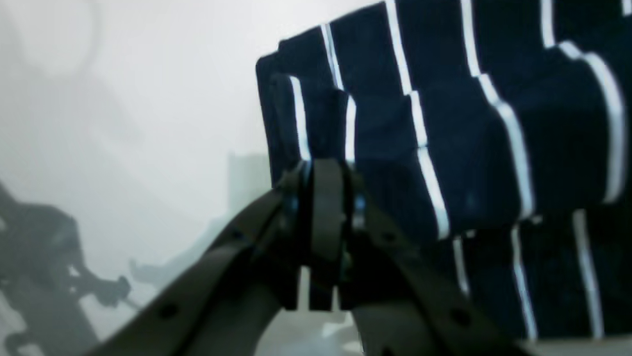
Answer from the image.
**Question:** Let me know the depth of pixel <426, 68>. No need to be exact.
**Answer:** Approximately 17 cm

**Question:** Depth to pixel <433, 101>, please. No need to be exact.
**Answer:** Approximately 17 cm

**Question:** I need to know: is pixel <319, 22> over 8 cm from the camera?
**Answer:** Yes

